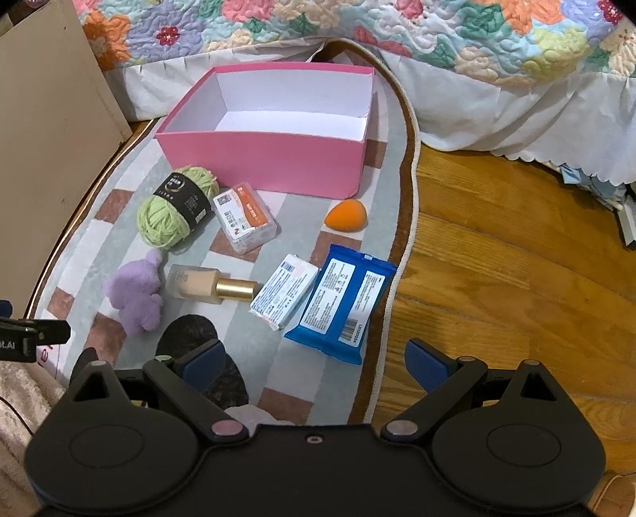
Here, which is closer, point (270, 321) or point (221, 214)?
point (270, 321)

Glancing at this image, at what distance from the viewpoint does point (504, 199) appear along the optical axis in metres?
0.413

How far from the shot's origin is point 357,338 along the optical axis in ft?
0.969

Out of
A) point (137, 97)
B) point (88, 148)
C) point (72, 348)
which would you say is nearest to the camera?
point (72, 348)

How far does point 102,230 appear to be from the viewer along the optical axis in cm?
39.7

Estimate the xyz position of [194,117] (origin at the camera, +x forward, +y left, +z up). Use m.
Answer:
(0.408, 0.198, 0.254)

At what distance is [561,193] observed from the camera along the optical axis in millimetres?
425

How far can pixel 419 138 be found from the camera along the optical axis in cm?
43.1

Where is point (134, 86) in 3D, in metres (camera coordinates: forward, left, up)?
(0.449, 0.386, 0.400)

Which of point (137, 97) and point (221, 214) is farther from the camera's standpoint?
point (137, 97)

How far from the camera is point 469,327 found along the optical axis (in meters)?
0.326

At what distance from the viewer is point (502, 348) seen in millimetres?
312

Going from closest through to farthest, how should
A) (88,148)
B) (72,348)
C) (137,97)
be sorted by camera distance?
(72,348), (88,148), (137,97)

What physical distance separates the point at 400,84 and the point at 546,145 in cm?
30.9

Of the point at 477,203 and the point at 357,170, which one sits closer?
the point at 357,170

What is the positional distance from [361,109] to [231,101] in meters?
0.246

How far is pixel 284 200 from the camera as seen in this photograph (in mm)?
405

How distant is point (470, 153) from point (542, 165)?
195 millimetres

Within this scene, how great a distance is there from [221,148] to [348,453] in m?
0.371

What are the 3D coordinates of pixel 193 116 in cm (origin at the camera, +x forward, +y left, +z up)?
(40.5, 19.7, 25.5)

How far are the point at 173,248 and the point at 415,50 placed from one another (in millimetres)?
454

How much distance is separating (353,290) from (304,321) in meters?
0.065

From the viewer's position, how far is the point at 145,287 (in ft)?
1.051
